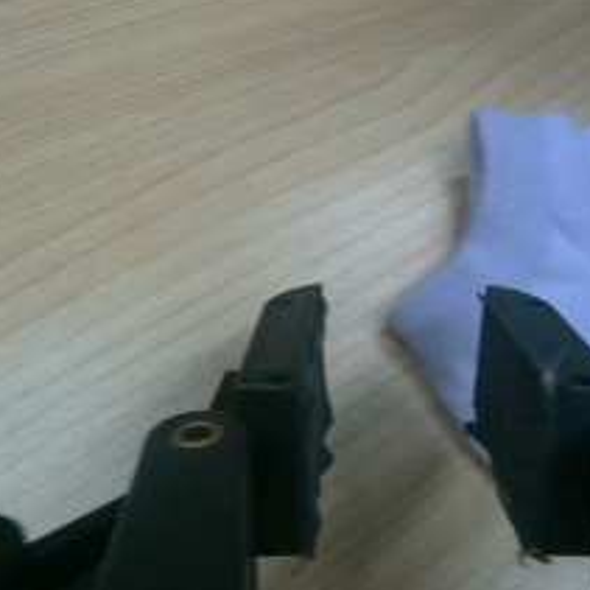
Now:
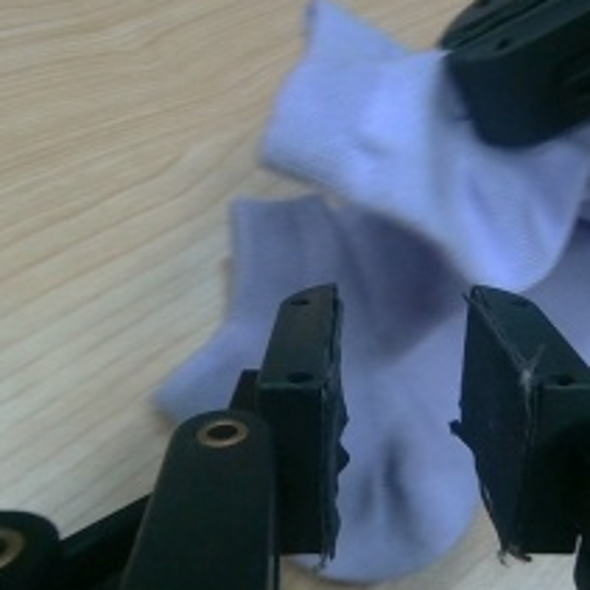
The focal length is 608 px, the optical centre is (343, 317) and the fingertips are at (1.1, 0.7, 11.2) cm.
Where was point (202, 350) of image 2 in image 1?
[438, 272]
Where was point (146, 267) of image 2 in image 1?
[372, 180]
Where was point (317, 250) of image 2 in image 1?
[565, 171]
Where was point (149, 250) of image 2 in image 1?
[376, 161]
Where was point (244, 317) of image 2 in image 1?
[488, 238]
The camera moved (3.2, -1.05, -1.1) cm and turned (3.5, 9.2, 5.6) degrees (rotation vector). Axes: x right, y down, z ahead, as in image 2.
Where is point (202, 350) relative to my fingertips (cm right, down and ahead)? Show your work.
Match in image 1: (438, 272)
Lens distortion: small
Corrected for the turn = (438, 272) rotated by (-3.5, -9.2, -5.6) degrees = (337, 305)
Shift in x = 337 − 202 = 135 px
Pixels from centre = 337 − 343 = -6 px
Depth = (focal length × move right − pixels from centre × move ahead) ÷ shift = (608 × 3.2 − (-6) × (-1.1)) ÷ 135 = (1945.6 − 6.6) ÷ 135 = 1939 ÷ 135 = 14.4 cm
Right of the camera = (x − centre x) × depth ÷ focal length = (202 − 343) × 14.4 ÷ 608 = -3.3 cm
Down from the camera = (y − centre y) × depth ÷ focal length = (350 − 317) × 14.4 ÷ 608 = 0.8 cm
Offset = (right, down, depth) − fingertips = (-3.3, 0.8, 14.4) − (1.1, 0.7, 11.2) = (-4.4, 0.1, 3.2) cm
If I closed now, would that point be between the fingertips? no
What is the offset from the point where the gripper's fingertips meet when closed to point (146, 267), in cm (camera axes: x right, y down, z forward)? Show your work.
Match in image 1: (372, 180)
Lens distortion: small
Corrected for the turn = (372, 180) rotated by (-3.5, -9.2, -5.6) degrees = (263, 220)
Shift in x = 263 − 146 = 117 px
Pixels from centre = 263 − 343 = -80 px
Depth = (focal length × move right − pixels from centre × move ahead) ÷ shift = (608 × 3.2 − (-80) × (-1.1)) ÷ 117 = (1945.6 − 88) ÷ 117 = 1857.6 ÷ 117 = 15.9 cm
Right of the camera = (x − centre x) × depth ÷ focal length = (146 − 343) × 15.9 ÷ 608 = -5.2 cm
Down from the camera = (y − centre y) × depth ÷ focal length = (267 − 317) × 15.9 ÷ 608 = -1.3 cm
Offset = (right, down, depth) − fingertips = (-5.2, -1.3, 15.9) − (1.1, 0.7, 11.2) = (-6.3, -2.0, 4.7) cm
If I closed now, would that point be between the fingertips? no
